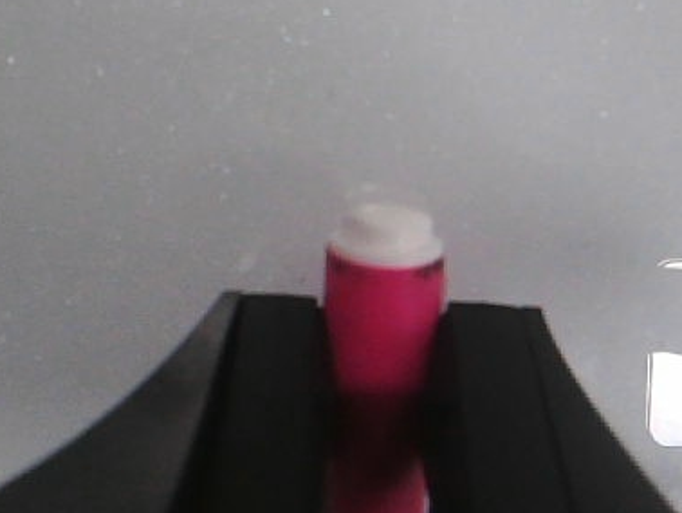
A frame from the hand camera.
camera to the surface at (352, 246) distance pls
10.6 cm
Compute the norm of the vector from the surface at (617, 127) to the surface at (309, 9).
4.4 cm
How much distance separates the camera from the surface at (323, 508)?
10.0 cm
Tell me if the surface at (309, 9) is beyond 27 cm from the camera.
no
